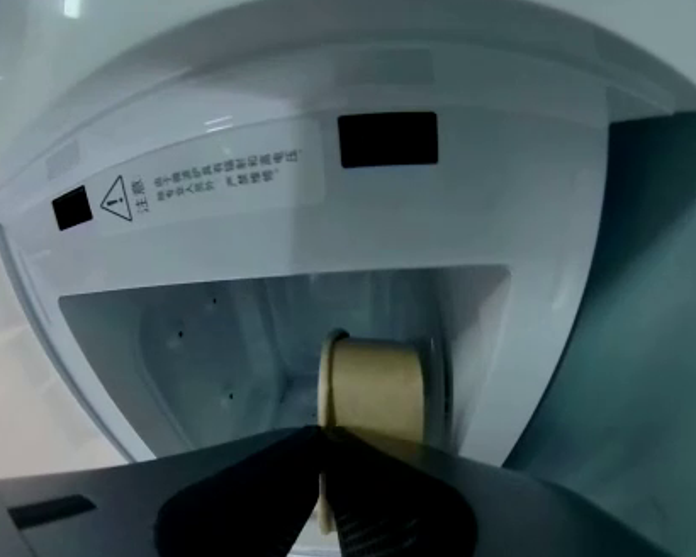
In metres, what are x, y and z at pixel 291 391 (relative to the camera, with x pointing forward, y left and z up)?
(0.393, 0.093, -0.188)

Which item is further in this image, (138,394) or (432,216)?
(138,394)

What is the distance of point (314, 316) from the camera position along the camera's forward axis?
37.9cm

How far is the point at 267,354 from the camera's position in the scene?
1.201 ft

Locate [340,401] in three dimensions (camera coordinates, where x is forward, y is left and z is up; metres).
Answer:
(0.105, 0.003, -0.054)

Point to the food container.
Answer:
(377, 389)

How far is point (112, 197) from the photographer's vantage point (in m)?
0.06

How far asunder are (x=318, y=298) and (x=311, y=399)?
0.556 ft

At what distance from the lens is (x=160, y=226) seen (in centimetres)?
6.5

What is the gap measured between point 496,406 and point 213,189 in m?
0.12

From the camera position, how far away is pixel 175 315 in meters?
0.17

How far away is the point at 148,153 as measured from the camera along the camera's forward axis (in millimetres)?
55

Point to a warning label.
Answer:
(209, 182)

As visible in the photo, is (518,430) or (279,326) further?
(279,326)

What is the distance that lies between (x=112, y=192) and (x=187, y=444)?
0.608 ft

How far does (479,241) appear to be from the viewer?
0.07 metres

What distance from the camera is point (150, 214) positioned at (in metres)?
0.06

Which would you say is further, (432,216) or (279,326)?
(279,326)

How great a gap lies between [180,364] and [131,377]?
5.3 cm
